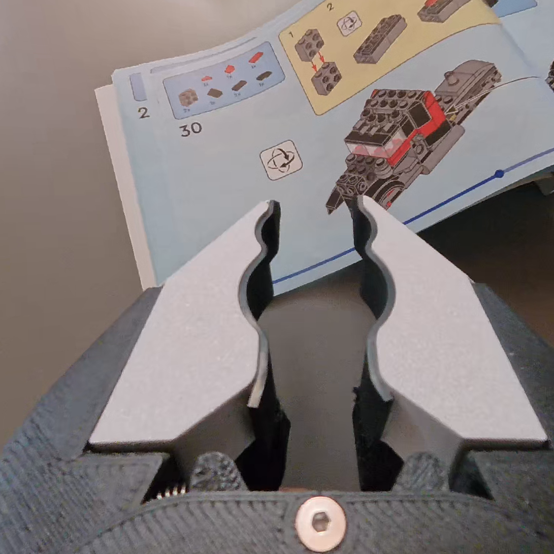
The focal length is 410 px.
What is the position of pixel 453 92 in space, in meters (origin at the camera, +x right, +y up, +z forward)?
(0.071, 0.074, 0.150)

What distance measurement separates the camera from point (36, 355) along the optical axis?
163mm

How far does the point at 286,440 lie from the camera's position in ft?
0.486

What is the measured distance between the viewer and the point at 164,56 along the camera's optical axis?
0.668 feet

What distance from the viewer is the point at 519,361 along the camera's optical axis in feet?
0.238

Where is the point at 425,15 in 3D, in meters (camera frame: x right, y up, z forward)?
(0.064, 0.111, 0.159)

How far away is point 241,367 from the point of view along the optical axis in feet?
0.255

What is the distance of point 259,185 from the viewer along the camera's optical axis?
0.176 m

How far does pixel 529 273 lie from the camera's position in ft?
0.522

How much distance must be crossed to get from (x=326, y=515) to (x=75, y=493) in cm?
3.5

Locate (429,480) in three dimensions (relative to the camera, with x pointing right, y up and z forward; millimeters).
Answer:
(22, -28, 58)

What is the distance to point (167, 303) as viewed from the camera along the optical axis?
0.093 m

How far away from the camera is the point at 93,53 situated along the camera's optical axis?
8.09 inches
